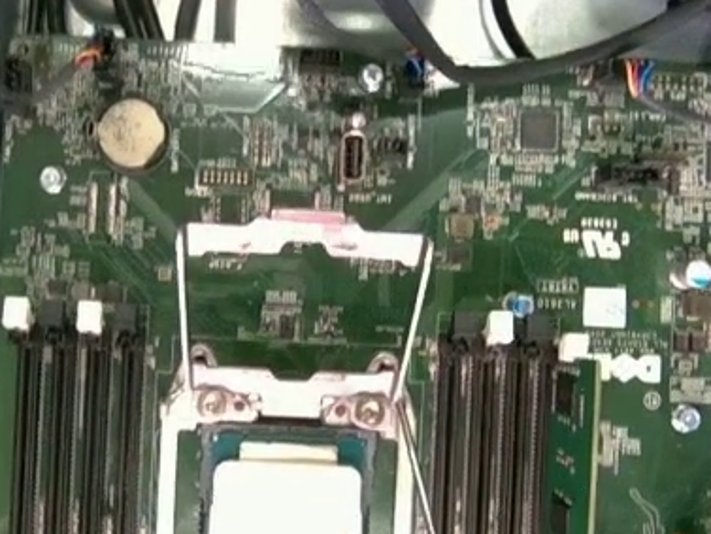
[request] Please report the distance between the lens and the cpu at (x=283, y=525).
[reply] 213 millimetres
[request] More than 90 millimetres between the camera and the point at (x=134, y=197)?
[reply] yep
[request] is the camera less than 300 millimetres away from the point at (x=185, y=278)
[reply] yep
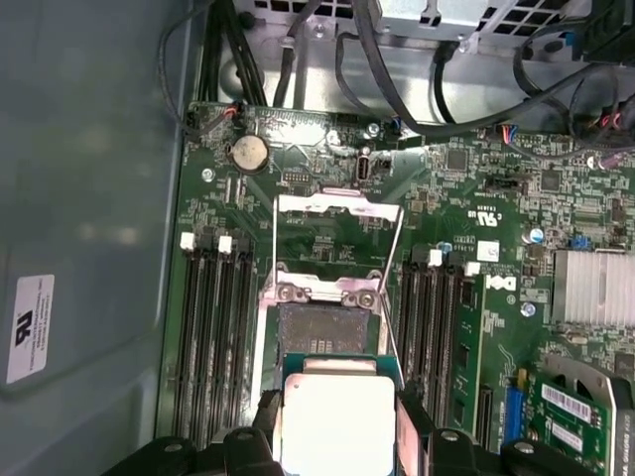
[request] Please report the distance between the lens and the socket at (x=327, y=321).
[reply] 224 millimetres
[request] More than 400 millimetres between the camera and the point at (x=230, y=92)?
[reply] nope
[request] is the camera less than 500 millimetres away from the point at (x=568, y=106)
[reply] yep
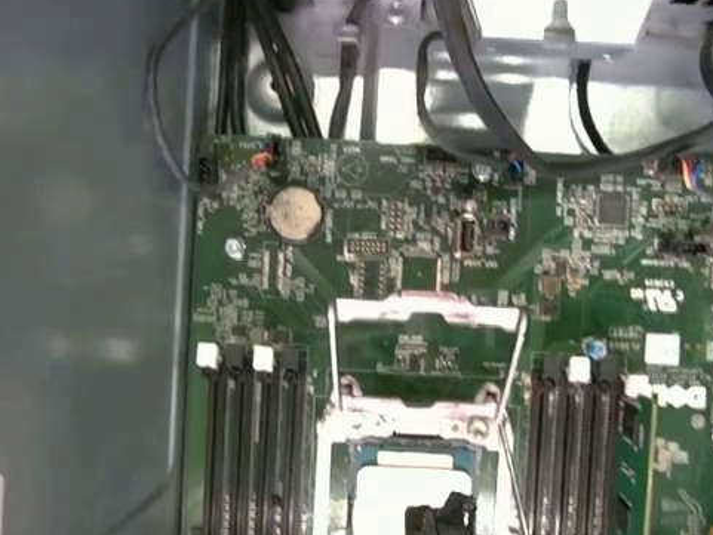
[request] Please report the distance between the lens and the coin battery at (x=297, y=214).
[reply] 227 millimetres
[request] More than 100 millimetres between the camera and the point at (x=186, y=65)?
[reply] yep
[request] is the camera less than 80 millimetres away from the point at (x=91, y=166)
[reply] nope
